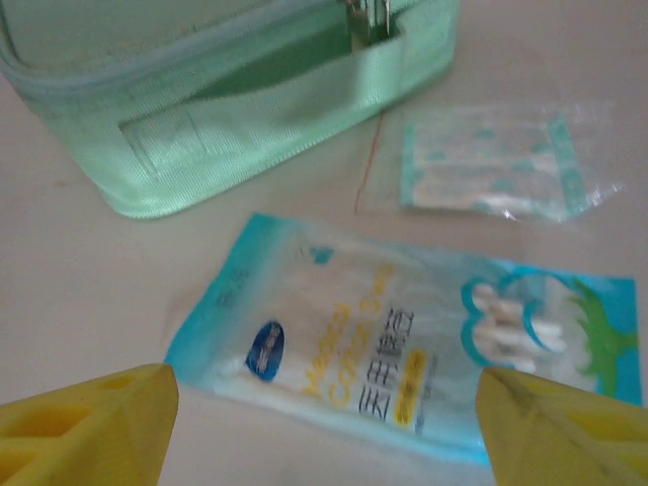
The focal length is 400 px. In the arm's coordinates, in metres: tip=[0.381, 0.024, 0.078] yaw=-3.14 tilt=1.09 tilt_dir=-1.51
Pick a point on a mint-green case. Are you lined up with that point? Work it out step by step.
Mint-green case: pixel (201, 102)
Going straight down, the gripper lands at: (346, 437)
Offset right in the image ~ -0.058 m
Offset up in the image ~ 0.127 m
Image right, in the arm's axes = (cos(yaw), sin(yaw)) = (cos(-3.14), sin(-3.14)) = (-1.000, -0.002)
Image up, in the arm's axes = (-sin(yaw), cos(yaw)) = (0.002, -1.000)
Move = offset right * image right + offset up * image up = -0.058 * (-1.000, -0.002) + 0.127 * (0.002, -1.000) = (0.058, -0.127) m
Goal = tip + move = (0.381, 0.024) + (0.058, -0.127) = (0.439, -0.103) m
Distance to move = sqrt(0.058**2 + (-0.127)**2) = 0.140 m
Lined up (within 0.02 m)? 0.140 >= 0.02, so no
